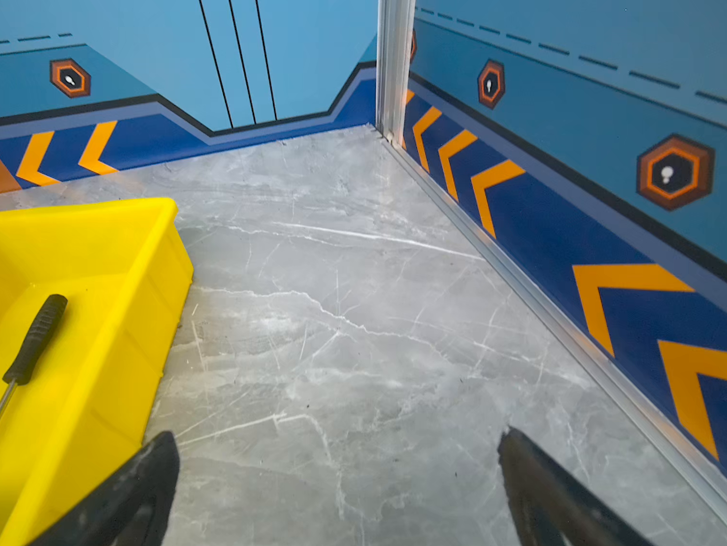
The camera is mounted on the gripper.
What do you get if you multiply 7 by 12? Multiplying 7 by 12 gives 84.
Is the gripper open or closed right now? The gripper is open, with a wide gap between its fingers.
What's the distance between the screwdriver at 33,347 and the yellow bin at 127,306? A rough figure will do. approximately 12 centimetres
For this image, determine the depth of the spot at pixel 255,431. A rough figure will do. approximately 21 centimetres
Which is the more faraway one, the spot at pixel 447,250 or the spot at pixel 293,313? the spot at pixel 447,250
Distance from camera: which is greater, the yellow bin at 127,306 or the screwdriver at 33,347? the screwdriver
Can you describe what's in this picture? A gray marble-patterned surface is bordered by blue panels with orange arrow shapes, with a yellow bin holding a dark-handled screwdriver on the left and two dark gripper fingers at the bottom.
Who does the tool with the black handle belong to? I can't tell who owns it from the photo.
